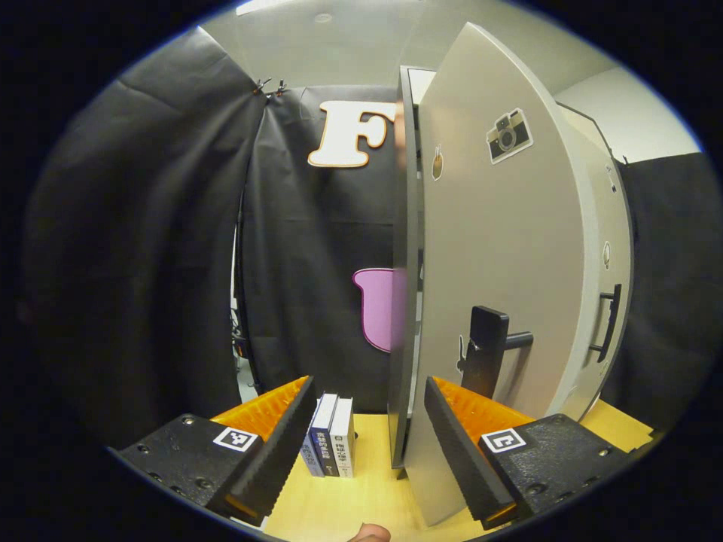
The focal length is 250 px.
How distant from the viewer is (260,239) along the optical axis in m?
0.643

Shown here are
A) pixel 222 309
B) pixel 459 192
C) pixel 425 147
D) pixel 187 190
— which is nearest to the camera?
pixel 459 192

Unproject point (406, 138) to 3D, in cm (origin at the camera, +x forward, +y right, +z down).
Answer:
(31.5, 6.6, -23.4)

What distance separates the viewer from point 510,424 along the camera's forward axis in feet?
0.233

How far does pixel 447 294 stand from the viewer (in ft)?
0.816

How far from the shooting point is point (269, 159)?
25.41 inches

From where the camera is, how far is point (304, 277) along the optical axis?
684 mm

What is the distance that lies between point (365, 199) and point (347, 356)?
536 mm

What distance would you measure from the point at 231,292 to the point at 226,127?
0.565m

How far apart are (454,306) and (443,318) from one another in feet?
0.105

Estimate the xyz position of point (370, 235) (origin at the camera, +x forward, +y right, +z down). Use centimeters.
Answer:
(65.8, 2.6, -11.2)

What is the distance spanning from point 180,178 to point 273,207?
30.1 cm

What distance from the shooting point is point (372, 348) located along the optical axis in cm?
69.3

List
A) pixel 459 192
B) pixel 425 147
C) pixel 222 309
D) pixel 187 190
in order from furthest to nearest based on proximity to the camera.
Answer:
pixel 222 309 → pixel 187 190 → pixel 425 147 → pixel 459 192

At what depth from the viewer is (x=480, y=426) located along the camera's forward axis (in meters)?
0.077

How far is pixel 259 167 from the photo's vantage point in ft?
2.078

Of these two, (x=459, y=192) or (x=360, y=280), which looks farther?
(x=360, y=280)

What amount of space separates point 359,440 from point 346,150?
3.306 feet

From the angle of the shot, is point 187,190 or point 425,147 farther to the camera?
point 187,190

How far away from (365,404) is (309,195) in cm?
79.6

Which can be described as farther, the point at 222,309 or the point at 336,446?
the point at 222,309

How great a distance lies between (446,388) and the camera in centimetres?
12.2

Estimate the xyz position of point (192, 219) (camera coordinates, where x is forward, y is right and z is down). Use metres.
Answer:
(0.500, -0.439, -0.153)
